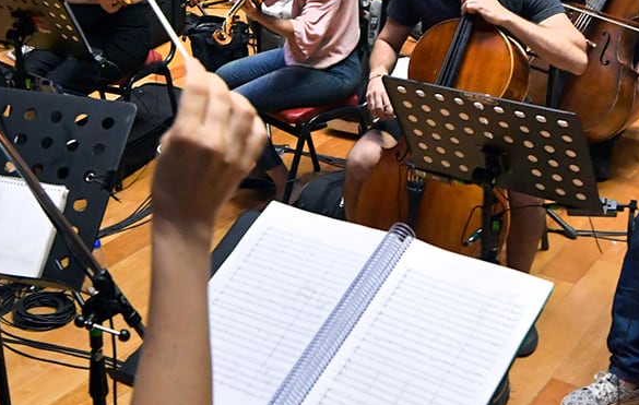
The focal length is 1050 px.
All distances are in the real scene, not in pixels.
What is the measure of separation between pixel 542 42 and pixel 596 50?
821mm

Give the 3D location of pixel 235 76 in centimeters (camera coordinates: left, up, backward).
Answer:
(33, 50, -414)

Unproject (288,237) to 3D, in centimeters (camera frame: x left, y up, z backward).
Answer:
(5, -6, -168)

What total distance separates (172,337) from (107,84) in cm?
370

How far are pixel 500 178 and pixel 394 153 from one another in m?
0.75

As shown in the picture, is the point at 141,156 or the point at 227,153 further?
the point at 141,156

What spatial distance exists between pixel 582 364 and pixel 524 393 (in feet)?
0.82

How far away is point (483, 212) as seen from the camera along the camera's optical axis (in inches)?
105

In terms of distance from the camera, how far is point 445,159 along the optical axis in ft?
8.57

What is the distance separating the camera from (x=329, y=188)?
151 inches

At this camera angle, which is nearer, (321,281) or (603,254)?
(321,281)

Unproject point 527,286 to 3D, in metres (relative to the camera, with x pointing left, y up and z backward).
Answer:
(-0.31, -0.13, -1.62)

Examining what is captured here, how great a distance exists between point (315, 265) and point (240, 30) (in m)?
3.95

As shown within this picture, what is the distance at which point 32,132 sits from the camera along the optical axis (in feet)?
6.91

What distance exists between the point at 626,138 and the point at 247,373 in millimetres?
3696

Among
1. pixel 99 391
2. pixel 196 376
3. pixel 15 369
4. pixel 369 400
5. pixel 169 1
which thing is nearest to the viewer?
pixel 196 376

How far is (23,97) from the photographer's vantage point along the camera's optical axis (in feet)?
7.22

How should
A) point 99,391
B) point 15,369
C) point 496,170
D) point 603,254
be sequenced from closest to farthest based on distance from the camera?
point 99,391
point 496,170
point 15,369
point 603,254

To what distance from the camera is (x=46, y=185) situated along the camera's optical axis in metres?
2.04

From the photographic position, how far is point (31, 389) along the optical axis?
10.0 feet

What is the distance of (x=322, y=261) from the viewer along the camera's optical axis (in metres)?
1.65

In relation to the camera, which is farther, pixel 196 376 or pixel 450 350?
pixel 450 350

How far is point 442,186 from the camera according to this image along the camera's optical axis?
10.2 ft
